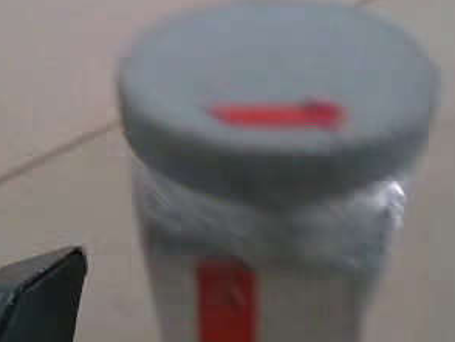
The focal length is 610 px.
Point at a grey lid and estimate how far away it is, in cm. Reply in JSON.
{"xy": [249, 53], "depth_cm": 9.0}
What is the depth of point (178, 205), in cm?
8.4
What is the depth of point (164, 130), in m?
0.078
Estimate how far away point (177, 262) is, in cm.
9.2
